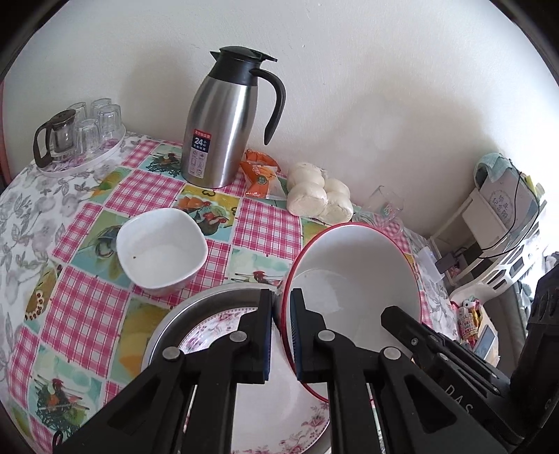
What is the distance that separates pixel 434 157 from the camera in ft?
1.576

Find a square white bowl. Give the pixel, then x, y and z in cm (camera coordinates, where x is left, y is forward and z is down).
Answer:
(162, 253), at (17.0, 28.2, 2.0)

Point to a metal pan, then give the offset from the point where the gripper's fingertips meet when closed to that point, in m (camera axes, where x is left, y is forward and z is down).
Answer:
(182,321), offset (0.094, 0.054, 0.045)

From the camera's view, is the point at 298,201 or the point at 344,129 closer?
the point at 298,201

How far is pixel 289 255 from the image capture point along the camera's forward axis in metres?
0.373

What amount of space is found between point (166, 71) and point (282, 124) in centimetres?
33.1

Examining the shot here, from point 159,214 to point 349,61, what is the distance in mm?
487

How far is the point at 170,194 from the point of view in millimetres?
355

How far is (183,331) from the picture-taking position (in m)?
0.180

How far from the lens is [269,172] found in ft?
1.423

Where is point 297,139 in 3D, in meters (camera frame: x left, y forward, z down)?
(-0.048, 0.492, -0.250)

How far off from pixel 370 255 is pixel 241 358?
0.123 metres

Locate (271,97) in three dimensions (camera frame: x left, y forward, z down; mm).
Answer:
(15, 413, -327)

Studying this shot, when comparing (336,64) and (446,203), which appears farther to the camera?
(446,203)

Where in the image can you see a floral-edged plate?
(280, 430)

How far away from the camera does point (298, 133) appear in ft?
1.572

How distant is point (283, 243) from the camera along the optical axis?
383 mm

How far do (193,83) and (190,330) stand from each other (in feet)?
1.667

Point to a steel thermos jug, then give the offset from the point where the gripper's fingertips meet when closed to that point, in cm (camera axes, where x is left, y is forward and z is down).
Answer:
[225,121], offset (8.8, 18.1, -23.4)

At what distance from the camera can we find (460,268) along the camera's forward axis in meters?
0.691

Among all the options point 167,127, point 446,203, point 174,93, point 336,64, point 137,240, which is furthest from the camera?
point 446,203

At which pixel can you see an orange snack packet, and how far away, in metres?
(260, 175), 0.415 metres
